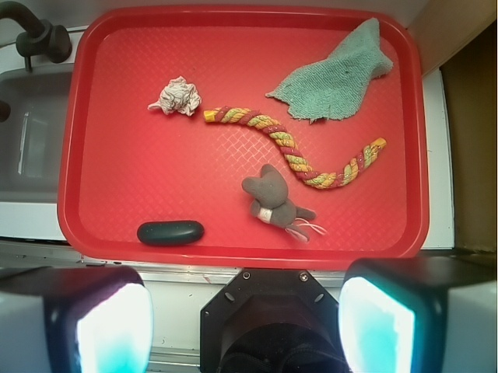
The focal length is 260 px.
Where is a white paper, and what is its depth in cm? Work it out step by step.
Location: (177, 98)
Edges: (166, 114), (193, 84)
Size in pixels = √((193 - 166)² + (114 - 84)²) = 40 px
Real size ≈ 4.3 cm
Distance = focal length × real size / size in pixels = 260 × 4.3 / 40 = 27.9 cm
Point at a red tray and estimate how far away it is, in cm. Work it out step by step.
Location: (85, 170)
Edges: (66, 128), (424, 144)
Size in pixels = √((424 - 66)² + (144 - 128)²) = 358 px
Real size ≈ 38.5 cm
Distance = focal length × real size / size in pixels = 260 × 38.5 / 358 = 28.0 cm
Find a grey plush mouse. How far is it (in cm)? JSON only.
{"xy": [271, 200], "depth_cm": 23.5}
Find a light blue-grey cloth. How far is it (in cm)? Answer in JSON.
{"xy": [334, 78], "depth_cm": 26.8}
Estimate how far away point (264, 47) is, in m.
0.285
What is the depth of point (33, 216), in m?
0.288
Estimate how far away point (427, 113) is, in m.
0.283
